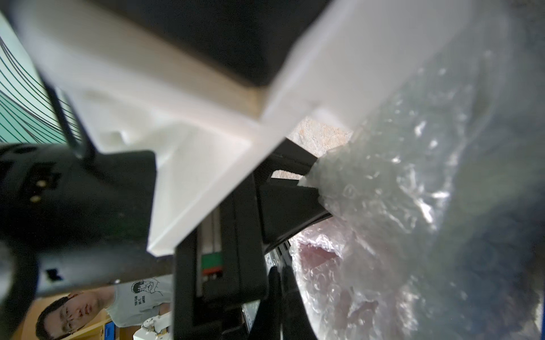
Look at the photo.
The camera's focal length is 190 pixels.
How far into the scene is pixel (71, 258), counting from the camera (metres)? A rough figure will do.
0.06 m
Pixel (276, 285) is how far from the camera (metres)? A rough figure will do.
0.08 m
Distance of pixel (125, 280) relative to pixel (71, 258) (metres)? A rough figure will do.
0.02 m
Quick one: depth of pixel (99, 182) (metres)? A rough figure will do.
0.06 m
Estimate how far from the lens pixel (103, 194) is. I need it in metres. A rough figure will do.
0.06 m
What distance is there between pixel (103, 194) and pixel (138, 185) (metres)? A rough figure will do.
0.01 m
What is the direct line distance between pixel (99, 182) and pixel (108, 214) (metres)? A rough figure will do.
0.01 m
